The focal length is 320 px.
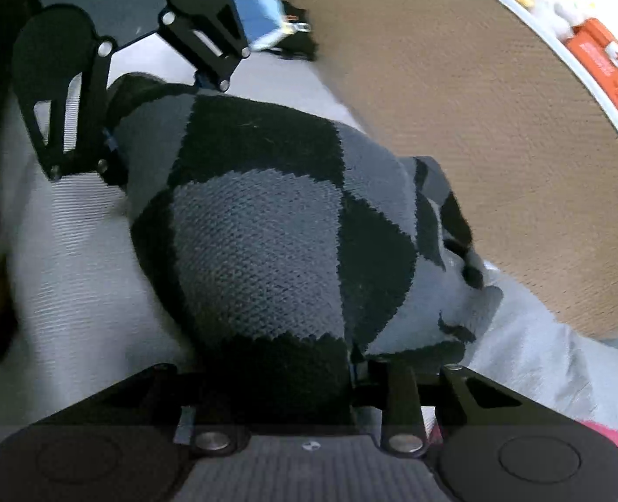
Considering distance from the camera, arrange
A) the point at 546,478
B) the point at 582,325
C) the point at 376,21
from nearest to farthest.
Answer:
the point at 546,478
the point at 582,325
the point at 376,21

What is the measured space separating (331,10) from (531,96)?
45.3cm

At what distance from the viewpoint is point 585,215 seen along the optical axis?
402mm

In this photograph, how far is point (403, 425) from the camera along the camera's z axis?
0.192 ft

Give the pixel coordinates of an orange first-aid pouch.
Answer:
(605,64)

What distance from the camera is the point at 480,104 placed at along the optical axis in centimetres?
46.8

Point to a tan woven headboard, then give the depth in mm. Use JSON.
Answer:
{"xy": [482, 134], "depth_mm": 479}

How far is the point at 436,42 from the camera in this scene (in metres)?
0.48

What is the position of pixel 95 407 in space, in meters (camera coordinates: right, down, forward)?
(-0.051, 0.036, 0.059)

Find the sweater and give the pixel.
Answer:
[264, 230]

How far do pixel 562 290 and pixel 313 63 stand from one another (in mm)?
672

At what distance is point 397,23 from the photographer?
511 millimetres

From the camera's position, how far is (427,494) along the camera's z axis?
40 millimetres

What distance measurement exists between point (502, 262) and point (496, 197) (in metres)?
0.11

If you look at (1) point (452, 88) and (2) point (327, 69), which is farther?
(2) point (327, 69)

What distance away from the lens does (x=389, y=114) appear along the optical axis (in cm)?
56.4

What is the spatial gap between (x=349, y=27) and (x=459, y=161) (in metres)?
0.36

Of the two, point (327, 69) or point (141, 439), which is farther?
point (327, 69)

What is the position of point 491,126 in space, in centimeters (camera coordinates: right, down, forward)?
(31.1, -21.8, 46.7)

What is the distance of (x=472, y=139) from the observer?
49.1 cm
